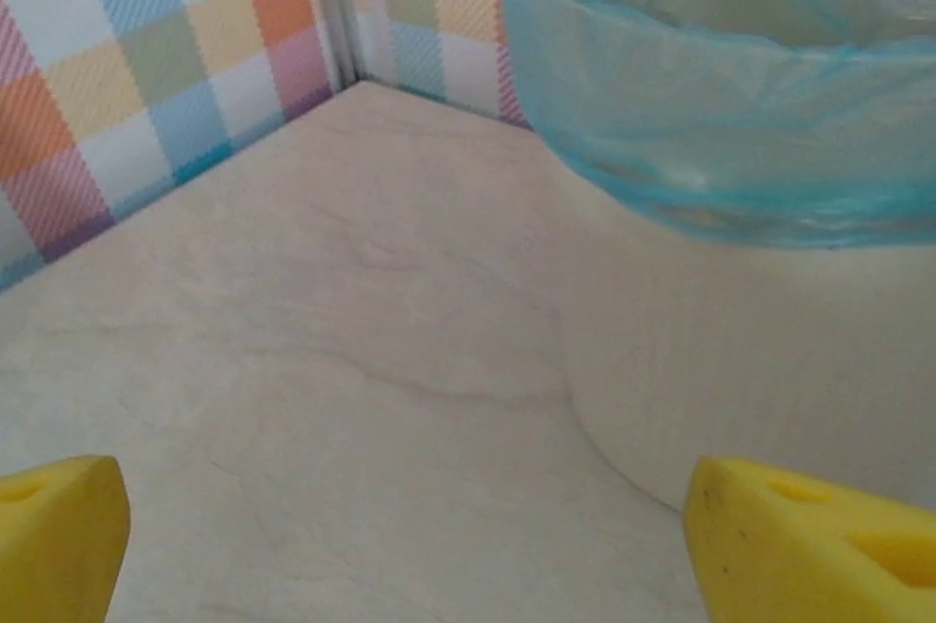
can u tell if the cream-white bin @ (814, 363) is left or right of gripper

right

The cream-white bin — depth?

11 inches

